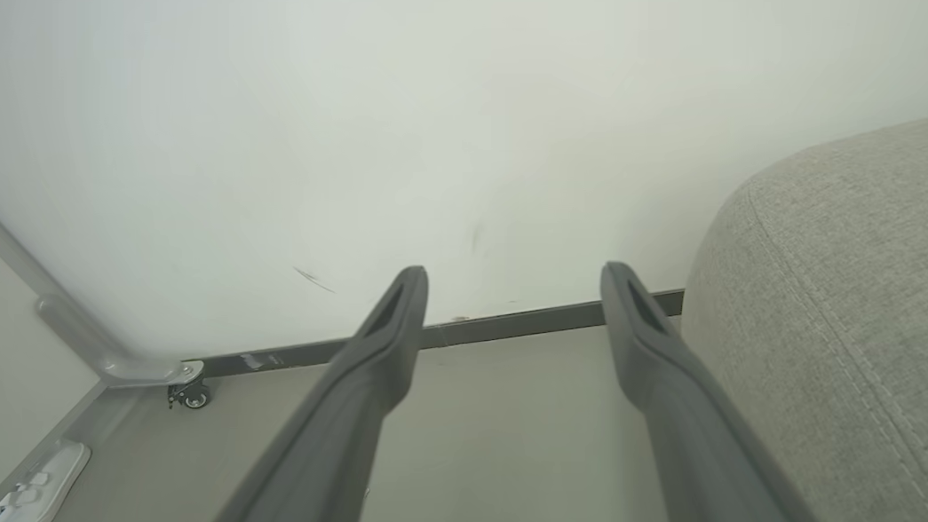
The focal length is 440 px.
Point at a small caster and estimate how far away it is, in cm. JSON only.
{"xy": [189, 395], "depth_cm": 74.0}
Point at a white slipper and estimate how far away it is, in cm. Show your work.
Pixel: (37, 495)
Opposite edges: (18, 483), (53, 518)
Span in the image = sqrt((53 - 18)^2 + (518 - 483)^2) = 49 px
Actual span ≈ 7.4 cm
Depth = focal length * actual span / span in the image = 440 * 7.4 / 49 = 66.4 cm
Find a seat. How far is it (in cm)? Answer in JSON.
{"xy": [900, 344], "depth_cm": 15.1}
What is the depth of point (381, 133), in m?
0.508
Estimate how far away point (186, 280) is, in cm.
67.9
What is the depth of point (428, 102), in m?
0.482
